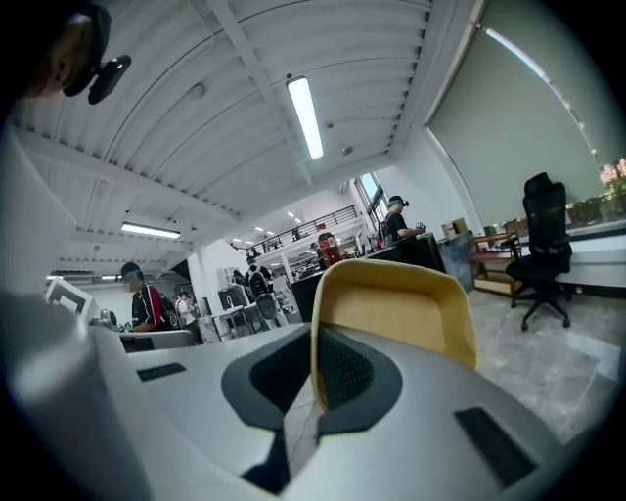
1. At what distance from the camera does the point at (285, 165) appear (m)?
2.26 m
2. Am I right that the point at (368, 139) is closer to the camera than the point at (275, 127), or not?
no
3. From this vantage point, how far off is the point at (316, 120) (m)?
1.29 m
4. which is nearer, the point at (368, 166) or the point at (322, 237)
the point at (322, 237)
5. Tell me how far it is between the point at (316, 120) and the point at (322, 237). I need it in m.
1.55 m
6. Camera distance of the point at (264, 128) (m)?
1.45 m
